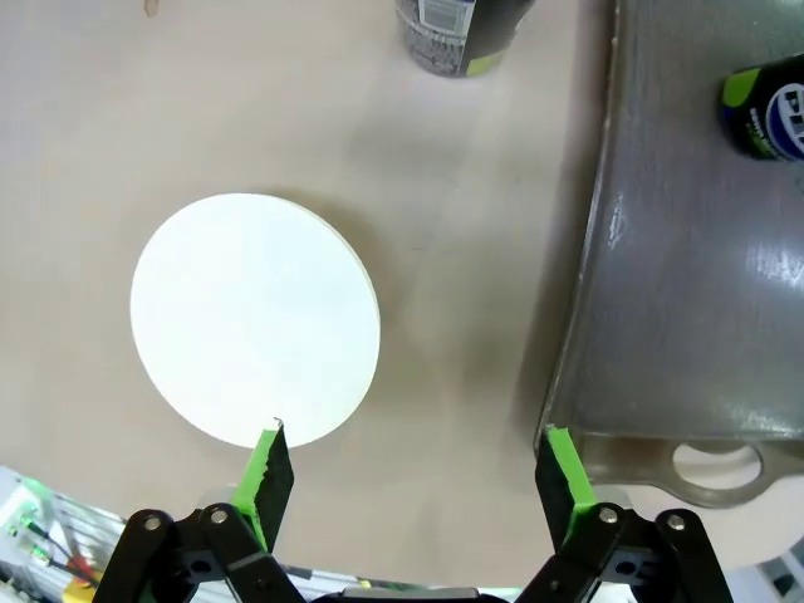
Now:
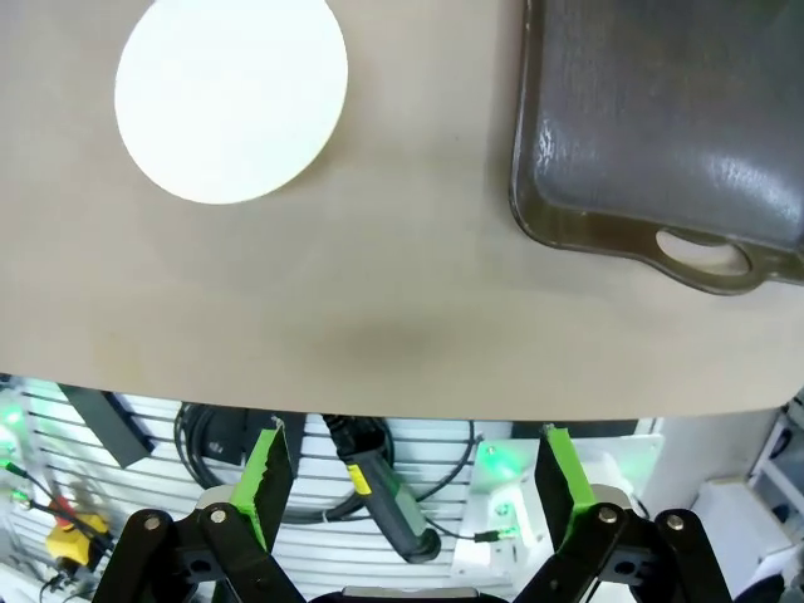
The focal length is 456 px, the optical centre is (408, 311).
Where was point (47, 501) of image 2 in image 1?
[65, 560]
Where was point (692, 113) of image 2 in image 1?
[736, 331]
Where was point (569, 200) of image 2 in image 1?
[594, 426]
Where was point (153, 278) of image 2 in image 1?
[182, 451]
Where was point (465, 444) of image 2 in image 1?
hidden
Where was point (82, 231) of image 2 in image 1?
[109, 395]
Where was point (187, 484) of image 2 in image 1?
hidden
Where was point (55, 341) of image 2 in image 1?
[86, 474]
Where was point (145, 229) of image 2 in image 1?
[172, 409]
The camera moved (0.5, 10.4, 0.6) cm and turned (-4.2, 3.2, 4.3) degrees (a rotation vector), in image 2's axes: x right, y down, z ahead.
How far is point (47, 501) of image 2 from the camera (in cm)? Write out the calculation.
In image 1: (65, 560)
Lens distortion: too large to triangulate
Estimated depth ≈ 45.4 cm
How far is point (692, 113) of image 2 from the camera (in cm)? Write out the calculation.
In image 1: (736, 331)
Lens distortion: too large to triangulate
Estimated depth ≈ 22.5 cm
